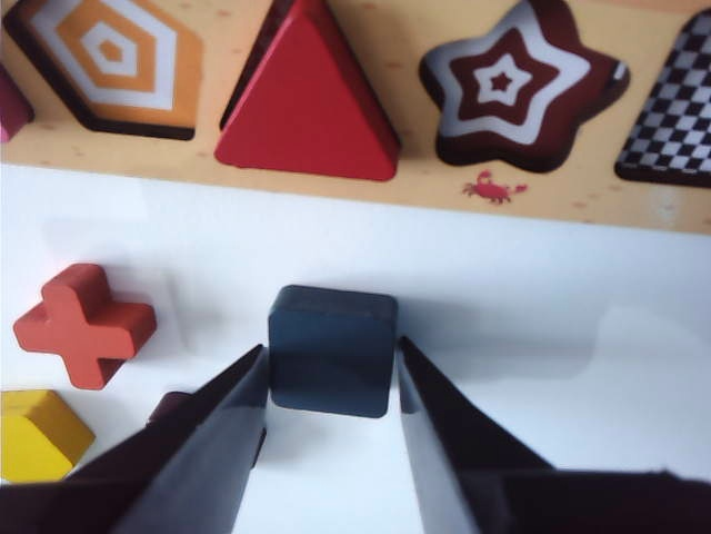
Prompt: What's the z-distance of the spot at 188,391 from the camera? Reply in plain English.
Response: The spot at 188,391 has a depth from the camera of 16 cm.

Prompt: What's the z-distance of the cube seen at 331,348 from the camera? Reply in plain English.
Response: The cube seen at 331,348 has a depth from the camera of 12 cm.

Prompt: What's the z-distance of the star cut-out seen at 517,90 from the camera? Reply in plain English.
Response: The star cut-out seen at 517,90 has a depth from the camera of 10 cm.

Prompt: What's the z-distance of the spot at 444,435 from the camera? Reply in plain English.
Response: The spot at 444,435 has a depth from the camera of 7 cm.

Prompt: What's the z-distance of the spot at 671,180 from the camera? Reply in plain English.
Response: The spot at 671,180 has a depth from the camera of 10 cm.

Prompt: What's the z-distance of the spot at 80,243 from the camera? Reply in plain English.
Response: The spot at 80,243 has a depth from the camera of 14 cm.

